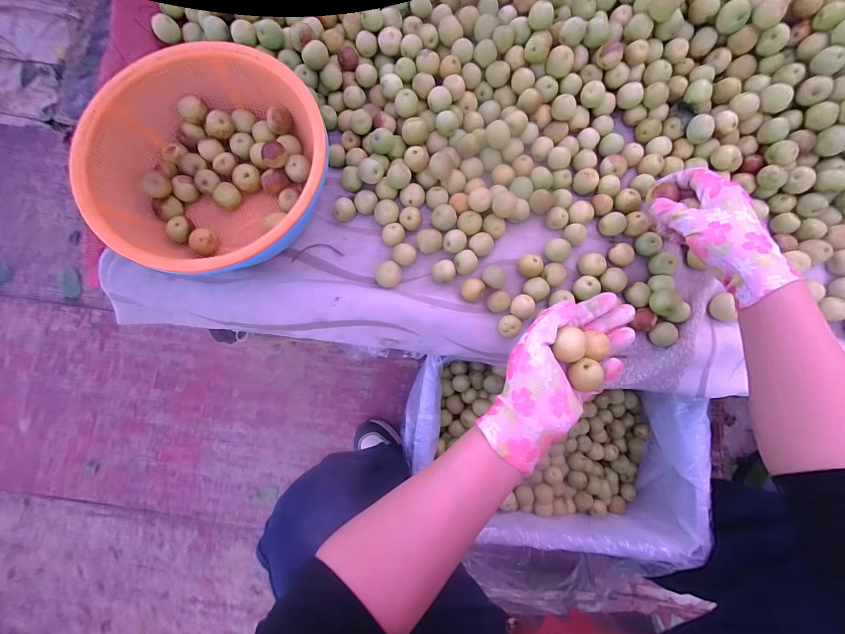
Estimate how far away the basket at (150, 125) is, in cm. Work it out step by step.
Edges: (69, 157), (327, 157)
Physical size ~ 31.2 cm
Apparent size = 327 - 69 = 258 px
Focal length ~ 370 px
Depth = focal length * physical size / apparent size = 370 * 31.2 / 258 = 44.7 cm
